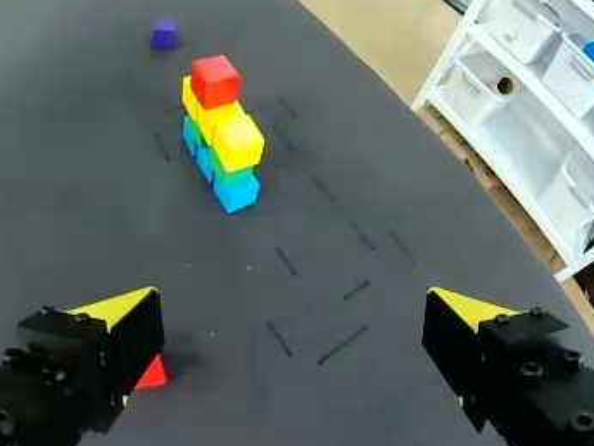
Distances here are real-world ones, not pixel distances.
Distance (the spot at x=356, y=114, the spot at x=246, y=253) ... 9.7 inches.
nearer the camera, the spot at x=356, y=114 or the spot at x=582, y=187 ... The spot at x=356, y=114.
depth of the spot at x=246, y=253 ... 12.8 inches.
